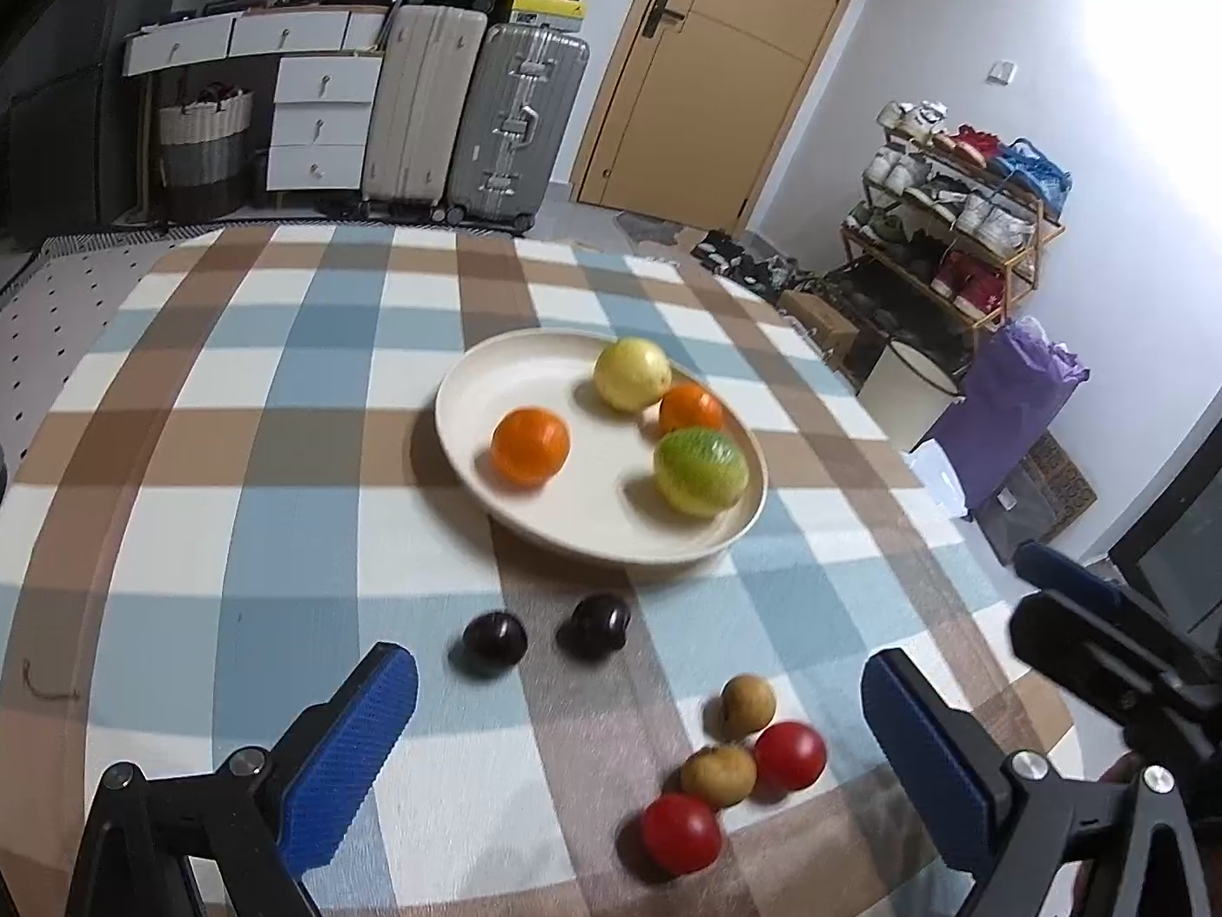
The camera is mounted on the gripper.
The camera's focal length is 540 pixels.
checked cloth position in the image - (219, 471)
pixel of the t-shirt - no t-shirt in view
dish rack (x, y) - no dish rack visible
